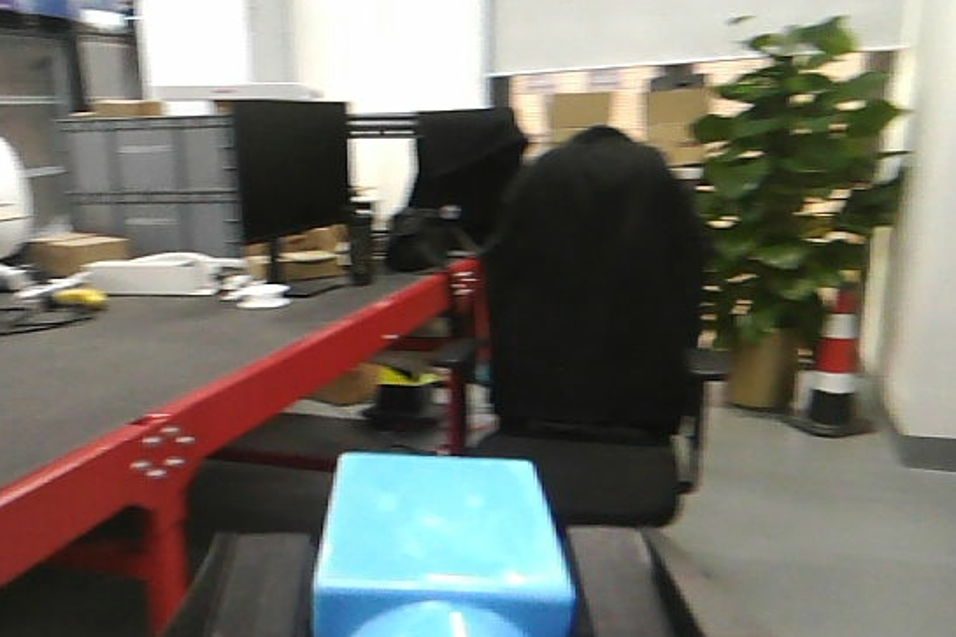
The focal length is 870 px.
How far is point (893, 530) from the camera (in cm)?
241.1
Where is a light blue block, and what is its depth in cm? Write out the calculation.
Pixel: (439, 616)
Edges: (311, 630), (574, 630)
Size in pixels = 574 - 311 = 263 px
Real size: about 2.9 cm
Depth = focal length * real size / size in pixels = 870 * 2.9 / 263 = 9.6 cm
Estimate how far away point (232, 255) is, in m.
2.420
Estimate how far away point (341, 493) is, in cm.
11.1
